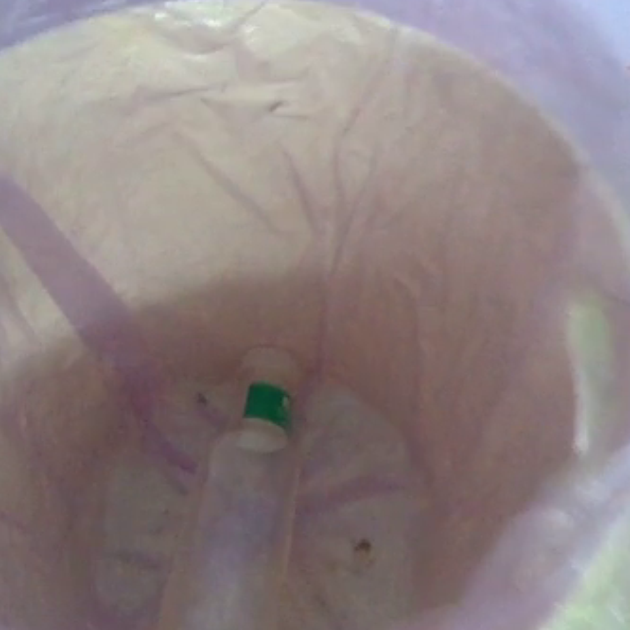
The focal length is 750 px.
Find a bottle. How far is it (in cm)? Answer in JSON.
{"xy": [216, 621], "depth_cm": 43.6}
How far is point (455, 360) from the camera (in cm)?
38.2
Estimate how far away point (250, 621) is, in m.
0.44
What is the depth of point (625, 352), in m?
0.21
